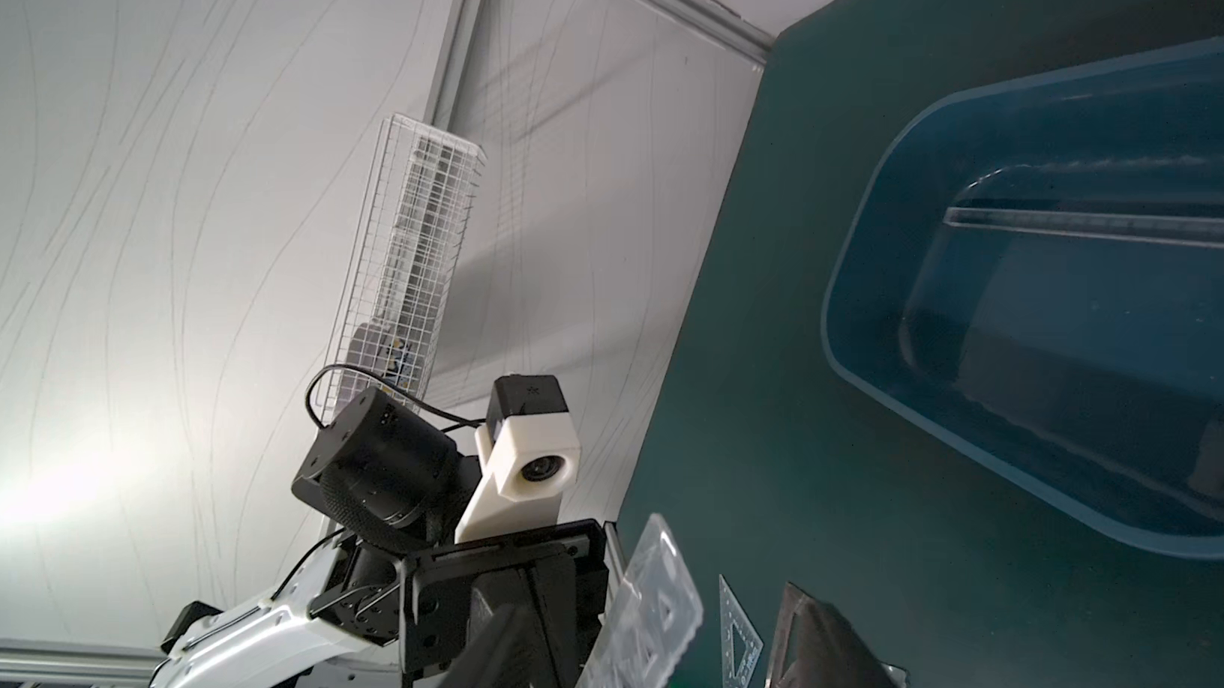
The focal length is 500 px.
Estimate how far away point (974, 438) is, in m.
0.243
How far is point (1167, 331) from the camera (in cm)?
22.4
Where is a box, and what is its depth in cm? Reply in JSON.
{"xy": [889, 226], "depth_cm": 33.4}
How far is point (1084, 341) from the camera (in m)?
0.253
